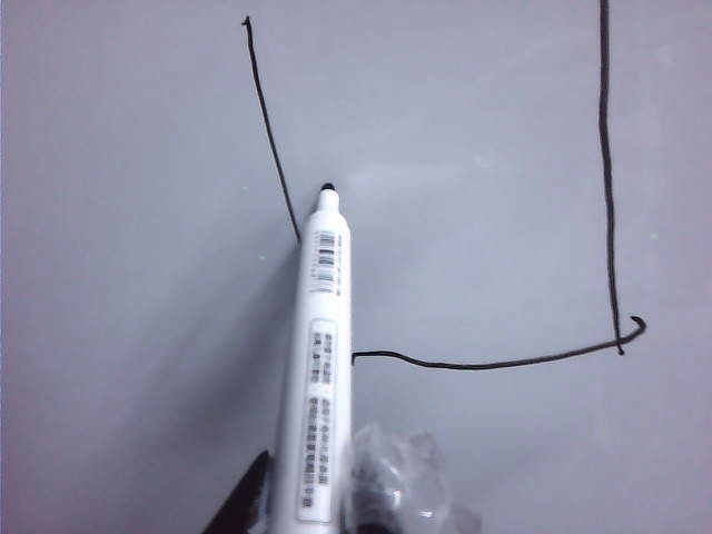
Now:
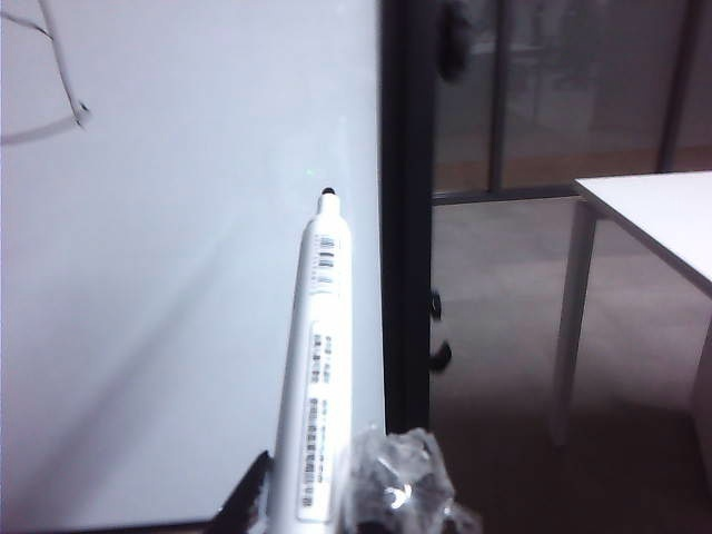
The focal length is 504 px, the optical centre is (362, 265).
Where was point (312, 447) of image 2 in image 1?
moved
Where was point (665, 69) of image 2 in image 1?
out of view
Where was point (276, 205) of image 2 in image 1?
out of view
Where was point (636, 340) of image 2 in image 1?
out of view
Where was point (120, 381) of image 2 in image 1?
out of view
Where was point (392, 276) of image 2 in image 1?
out of view
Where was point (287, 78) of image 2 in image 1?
out of view
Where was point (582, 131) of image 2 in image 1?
out of view
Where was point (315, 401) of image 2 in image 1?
moved
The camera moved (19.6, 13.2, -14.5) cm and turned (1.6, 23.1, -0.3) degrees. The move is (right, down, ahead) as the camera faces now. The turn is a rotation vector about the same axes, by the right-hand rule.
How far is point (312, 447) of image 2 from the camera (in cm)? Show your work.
Same point in image 1: it moved, so can't triangulate
Depth ≈ 9.1 cm
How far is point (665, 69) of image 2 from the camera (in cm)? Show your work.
Same point in image 1: out of view, so can't triangulate
Depth ≈ 283.8 cm
